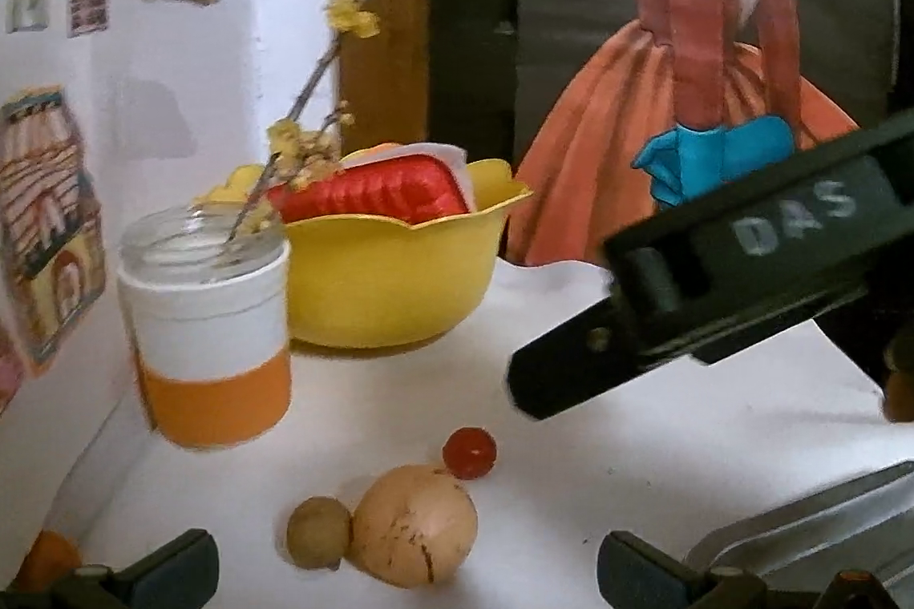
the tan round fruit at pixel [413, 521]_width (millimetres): 43
